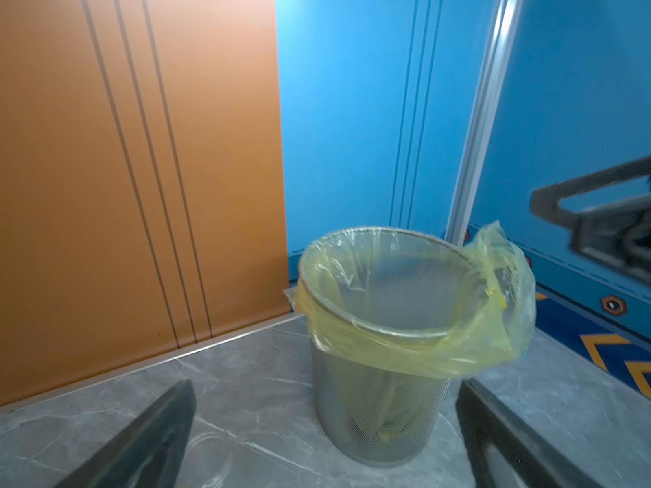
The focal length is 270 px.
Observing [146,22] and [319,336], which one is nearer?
[319,336]

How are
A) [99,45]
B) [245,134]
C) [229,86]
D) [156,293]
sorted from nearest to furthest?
[99,45], [229,86], [245,134], [156,293]

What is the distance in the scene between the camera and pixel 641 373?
0.585 m

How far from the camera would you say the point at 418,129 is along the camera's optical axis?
2.331 ft

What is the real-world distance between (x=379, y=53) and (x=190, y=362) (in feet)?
2.428

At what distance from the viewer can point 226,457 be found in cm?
43.6

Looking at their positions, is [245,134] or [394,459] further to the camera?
[245,134]

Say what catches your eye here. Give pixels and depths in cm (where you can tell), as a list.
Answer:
- bin [372,413]: 37.1 cm
- faint clear jar [207,452]
- marble [242,401]: 51.3 cm

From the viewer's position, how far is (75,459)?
0.431m

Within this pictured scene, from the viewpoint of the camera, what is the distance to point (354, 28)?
1.773 ft

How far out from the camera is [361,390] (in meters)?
0.354

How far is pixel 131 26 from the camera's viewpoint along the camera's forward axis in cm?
40.0

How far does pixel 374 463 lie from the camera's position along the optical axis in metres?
0.419

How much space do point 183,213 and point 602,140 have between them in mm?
877

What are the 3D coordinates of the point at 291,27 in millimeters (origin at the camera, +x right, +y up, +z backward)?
(-61, 370, -492)

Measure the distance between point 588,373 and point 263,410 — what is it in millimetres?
674

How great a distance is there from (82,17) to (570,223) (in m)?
0.603

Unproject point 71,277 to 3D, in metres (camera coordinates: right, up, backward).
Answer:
(-0.453, -0.055, -0.494)
